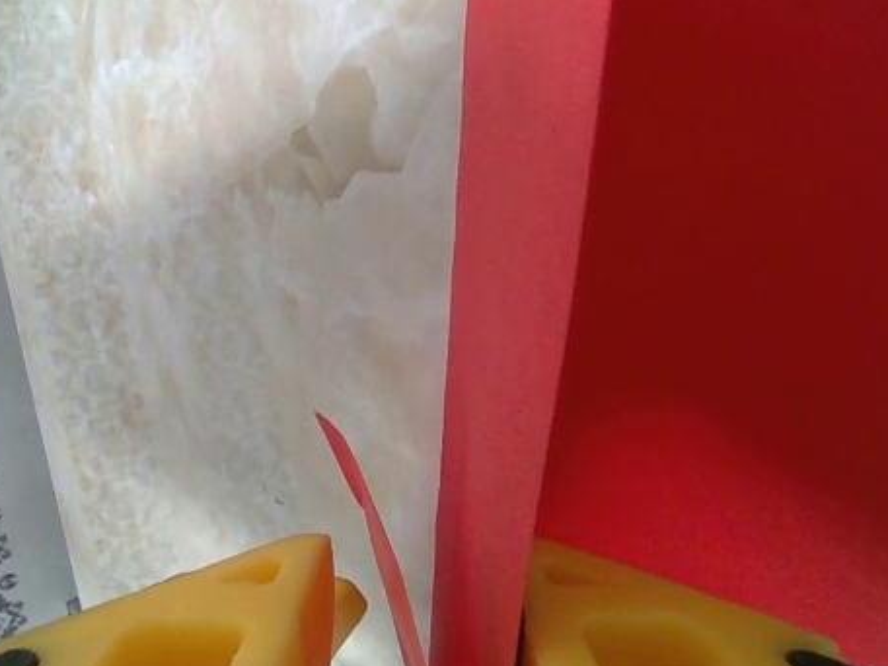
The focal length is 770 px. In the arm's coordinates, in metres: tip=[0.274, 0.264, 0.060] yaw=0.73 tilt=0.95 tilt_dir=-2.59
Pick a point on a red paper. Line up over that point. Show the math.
Red paper: at (787, 413)
Going straight down, the gripper lands at: (645, 457)
Error right in the image ≈ 0.018 m
Error up in the image ≈ 0.013 m
Image right, in the arm's axes = (cos(yaw), sin(yaw)) = (cos(0.73), sin(0.73)) = (0.745, 0.667)
Image up, in the arm's axes = (-sin(yaw), cos(yaw)) = (-0.667, 0.745)
Move = error right × image right + error up × image up = 0.018 × (0.745, 0.667) + 0.013 × (-0.667, 0.745) = (0.005, 0.022) m
Goal = tip + move = (0.274, 0.264) + (0.005, 0.022) = (0.279, 0.286) m
Distance to move = √(0.005² + 0.022²) = 0.023 m
Lined up before moving (within 0.02 m)? 0.023 ≥ 0.02, so no
